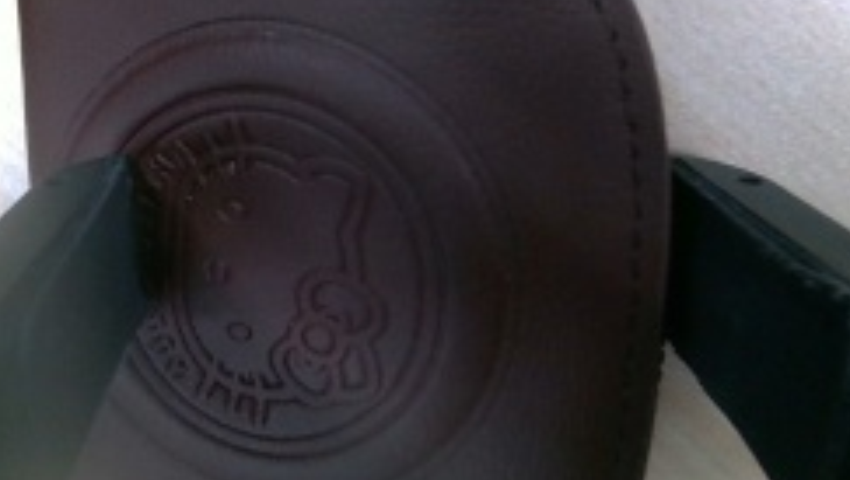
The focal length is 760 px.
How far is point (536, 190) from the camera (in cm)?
8.2
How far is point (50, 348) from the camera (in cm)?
6.8
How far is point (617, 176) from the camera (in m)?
0.08
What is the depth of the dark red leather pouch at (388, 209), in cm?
8.7
